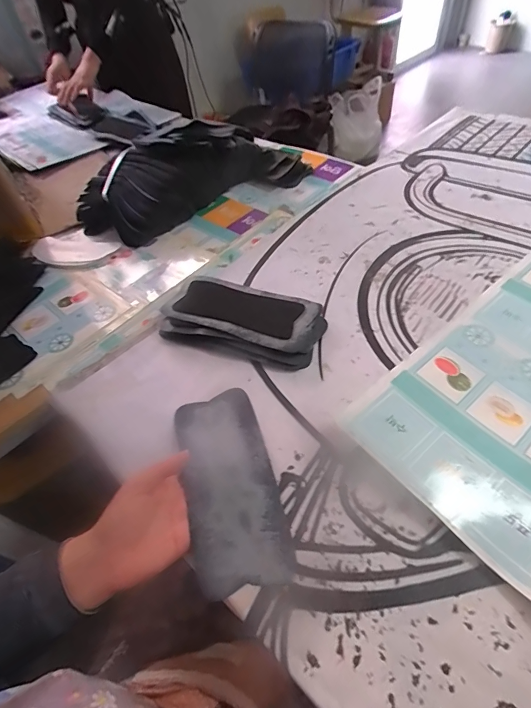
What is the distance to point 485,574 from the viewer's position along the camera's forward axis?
1.154ft

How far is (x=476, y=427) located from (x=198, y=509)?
0.324m

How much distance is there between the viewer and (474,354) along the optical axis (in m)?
0.501

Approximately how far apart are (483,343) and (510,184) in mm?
471

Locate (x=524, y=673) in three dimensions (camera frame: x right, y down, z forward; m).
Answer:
(0.211, 0.260, 0.309)

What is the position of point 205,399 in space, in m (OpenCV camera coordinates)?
(-0.080, 0.060, 0.507)

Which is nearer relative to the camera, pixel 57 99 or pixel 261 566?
pixel 261 566

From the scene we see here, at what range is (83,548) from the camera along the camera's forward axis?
34.3cm

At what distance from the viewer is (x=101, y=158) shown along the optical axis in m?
1.021

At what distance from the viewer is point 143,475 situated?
14.22 inches

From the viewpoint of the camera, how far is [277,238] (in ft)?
2.309

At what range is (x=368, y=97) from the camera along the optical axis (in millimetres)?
2321

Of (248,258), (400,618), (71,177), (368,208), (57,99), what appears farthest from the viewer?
(57,99)

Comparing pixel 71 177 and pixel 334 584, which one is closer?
pixel 334 584

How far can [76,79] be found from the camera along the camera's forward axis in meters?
1.094

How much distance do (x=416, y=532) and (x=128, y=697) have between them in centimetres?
28.7

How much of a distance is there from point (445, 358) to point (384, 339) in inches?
3.32

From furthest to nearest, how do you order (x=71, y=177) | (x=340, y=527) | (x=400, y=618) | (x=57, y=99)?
1. (x=57, y=99)
2. (x=71, y=177)
3. (x=340, y=527)
4. (x=400, y=618)

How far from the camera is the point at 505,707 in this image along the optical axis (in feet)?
0.978

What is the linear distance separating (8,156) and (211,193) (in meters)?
0.775

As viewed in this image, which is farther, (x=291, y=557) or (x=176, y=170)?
(x=176, y=170)

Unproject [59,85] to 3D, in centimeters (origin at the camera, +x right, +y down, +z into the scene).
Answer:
(-58.0, -75.6, 107.2)

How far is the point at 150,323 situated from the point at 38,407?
0.197m
